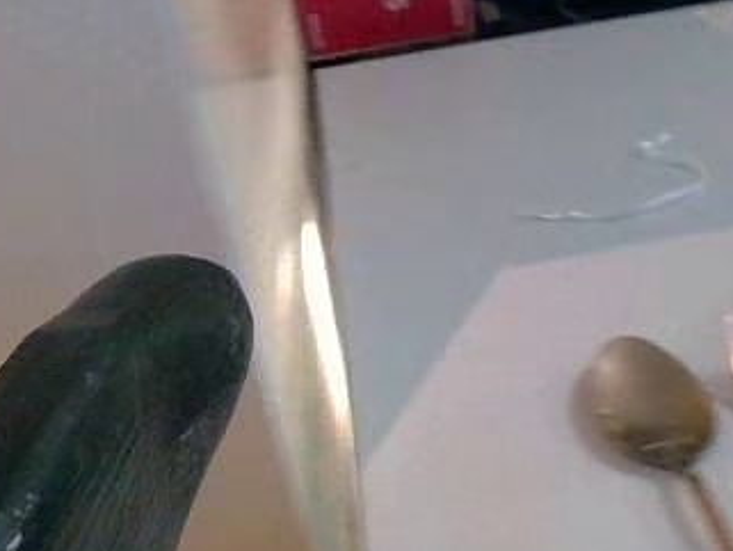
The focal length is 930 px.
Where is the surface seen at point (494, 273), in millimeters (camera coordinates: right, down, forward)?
(60, -1, 434)

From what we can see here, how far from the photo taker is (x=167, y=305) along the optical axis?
89 millimetres

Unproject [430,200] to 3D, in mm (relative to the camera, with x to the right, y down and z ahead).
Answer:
(36, -42, 515)

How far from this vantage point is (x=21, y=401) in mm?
72

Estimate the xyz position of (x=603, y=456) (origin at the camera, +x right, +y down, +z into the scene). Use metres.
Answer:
(0.080, 0.060, 0.312)

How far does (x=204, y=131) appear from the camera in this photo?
0.753ft

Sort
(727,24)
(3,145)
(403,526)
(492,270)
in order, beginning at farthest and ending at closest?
(727,24), (492,270), (403,526), (3,145)

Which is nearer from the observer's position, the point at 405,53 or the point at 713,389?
the point at 713,389

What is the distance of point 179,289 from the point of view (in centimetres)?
9.3

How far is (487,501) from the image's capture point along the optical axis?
1.002ft

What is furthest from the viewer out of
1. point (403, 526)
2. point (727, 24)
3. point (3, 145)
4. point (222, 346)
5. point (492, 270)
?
point (727, 24)

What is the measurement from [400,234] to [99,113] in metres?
0.275

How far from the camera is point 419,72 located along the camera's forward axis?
0.754 metres

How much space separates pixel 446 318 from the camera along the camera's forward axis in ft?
1.330

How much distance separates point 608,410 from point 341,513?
0.098 metres

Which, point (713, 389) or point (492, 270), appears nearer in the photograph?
point (713, 389)

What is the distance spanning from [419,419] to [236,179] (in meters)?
0.132

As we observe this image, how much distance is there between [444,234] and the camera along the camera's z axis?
0.476 m

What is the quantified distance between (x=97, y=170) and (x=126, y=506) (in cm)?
16.6

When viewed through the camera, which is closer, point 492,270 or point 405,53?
point 492,270

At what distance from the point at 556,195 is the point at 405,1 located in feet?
1.277

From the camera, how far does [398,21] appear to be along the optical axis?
0.825 m

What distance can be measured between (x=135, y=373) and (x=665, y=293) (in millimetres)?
343
